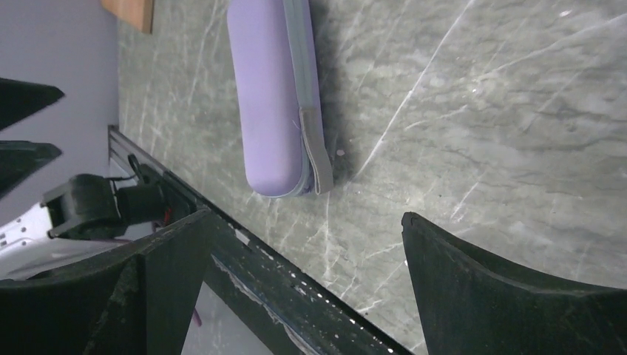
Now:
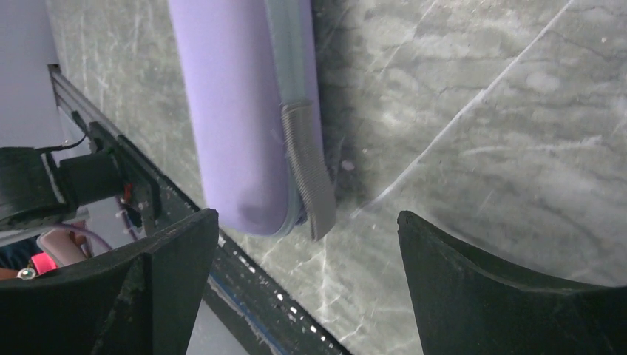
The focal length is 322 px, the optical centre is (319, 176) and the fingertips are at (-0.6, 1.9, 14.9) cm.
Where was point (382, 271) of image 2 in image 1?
[366, 224]
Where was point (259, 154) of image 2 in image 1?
[284, 136]
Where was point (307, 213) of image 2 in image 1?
[314, 177]
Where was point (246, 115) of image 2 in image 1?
[278, 113]
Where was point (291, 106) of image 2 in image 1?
[304, 108]
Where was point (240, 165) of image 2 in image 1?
[273, 144]
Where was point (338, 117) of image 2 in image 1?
[333, 122]
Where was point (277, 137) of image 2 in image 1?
[296, 125]
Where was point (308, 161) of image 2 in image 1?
[315, 143]
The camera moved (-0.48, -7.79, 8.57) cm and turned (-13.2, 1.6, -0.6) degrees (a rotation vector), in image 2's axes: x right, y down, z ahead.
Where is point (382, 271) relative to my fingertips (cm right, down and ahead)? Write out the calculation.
Match in image 1: (366, 224)
Lens distortion: small
Corrected for the turn = (366, 224) rotated by (13.2, -1.6, 0.6) degrees = (356, 150)
Parallax in y = 150 − 271 = -121 px
Pixels from centre = 150 − 176 = -26 px
Depth = (focal length × move down − pixels from centre × move ahead) ÷ parallax = (322 × (-7.79) − (-26) × 8.57) ÷ (-121) = (-2508.38 − (-222.82)) ÷ (-121) = -2285.56 ÷ (-121) = 18.9 cm
Right of the camera = (x − centre x) × depth ÷ focal length = (382 − 319) × 18.9 ÷ 322 = 3.7 cm
Down from the camera = (y − centre y) × depth ÷ focal length = (271 − 176) × 18.9 ÷ 322 = 5.6 cm
Offset = (right, down, depth) − fingertips = (3.7, 5.6, 18.9) − (-0.6, 1.9, 14.9) = (4.3, 3.7, 4.0) cm
Between the fingers? no
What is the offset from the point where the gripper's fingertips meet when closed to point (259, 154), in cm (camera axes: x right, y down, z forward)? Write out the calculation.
Match in image 1: (284, 136)
Lens distortion: small
Corrected for the turn = (284, 136) rotated by (13.2, -1.6, 0.6) degrees = (273, 56)
Parallax in y = 56 − 154 = -98 px
Pixels from centre = 56 − 176 = -120 px
Depth = (focal length × move down − pixels from centre × move ahead) ÷ parallax = (322 × (-7.79) − (-120) × 8.57) ÷ (-98) = (-2508.38 − (-1028.4)) ÷ (-98) = -1479.98 ÷ (-98) = 15.1 cm
Right of the camera = (x − centre x) × depth ÷ focal length = (259 − 319) × 15.1 ÷ 322 = -2.8 cm
Down from the camera = (y − centre y) × depth ÷ focal length = (154 − 176) × 15.1 ÷ 322 = -1.0 cm
Offset = (right, down, depth) − fingertips = (-2.8, -1.0, 15.1) − (-0.6, 1.9, 14.9) = (-2.2, -2.9, 0.2) cm
Between the fingers? no
